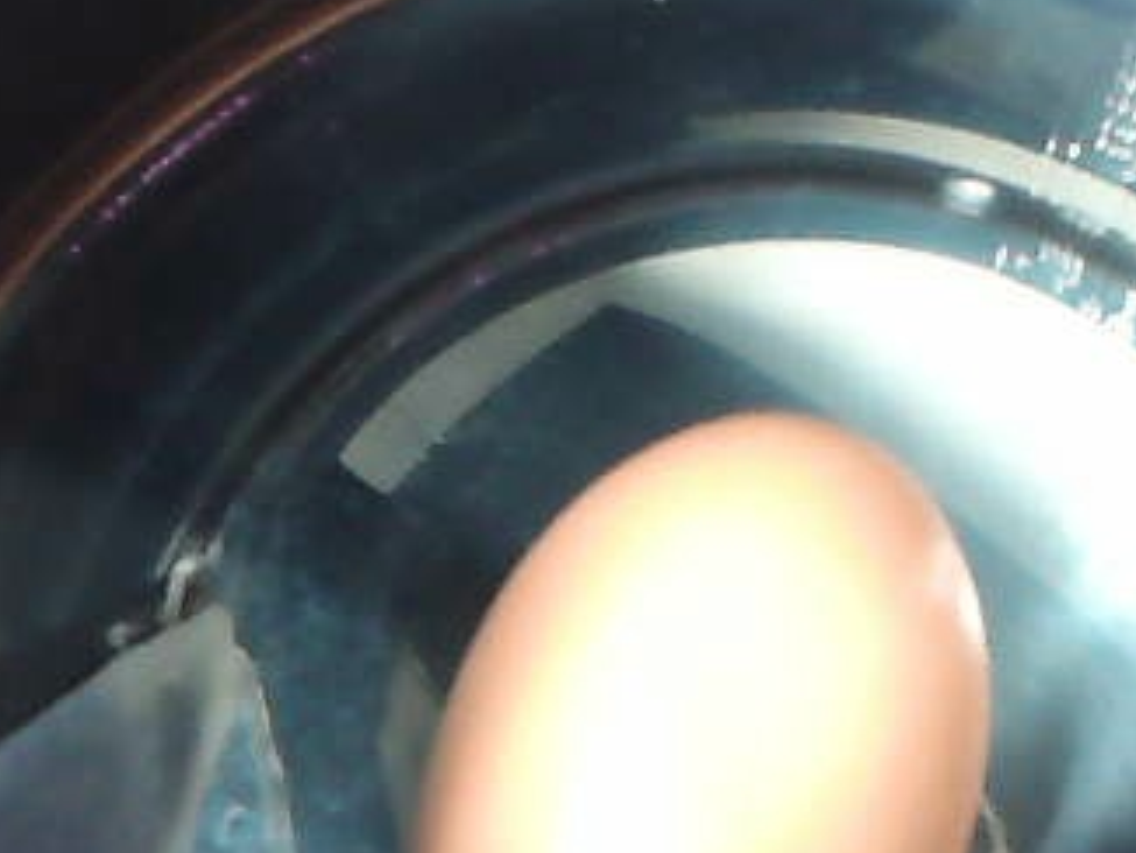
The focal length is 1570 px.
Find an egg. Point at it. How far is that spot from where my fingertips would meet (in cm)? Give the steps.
Where the fingertips would meet: pixel (781, 606), depth ~ 13.4 cm
Egg: pixel (704, 767), depth ~ 10.5 cm
Ahead = object depth - fingertip depth = 10.5 - 13.4 = -2.9 cm
Right of the fingertips ~ -0.5 cm
Down from the fingertips ~ 0.5 cm
Distance = sqrt(ahead**2 + right**2 + down**2) = sqrt((-2.9)**2 + (-0.5)**2 + 0.5**2) = 3.0 cm
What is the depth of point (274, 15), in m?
0.15
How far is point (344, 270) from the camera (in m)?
0.17
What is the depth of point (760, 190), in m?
0.18
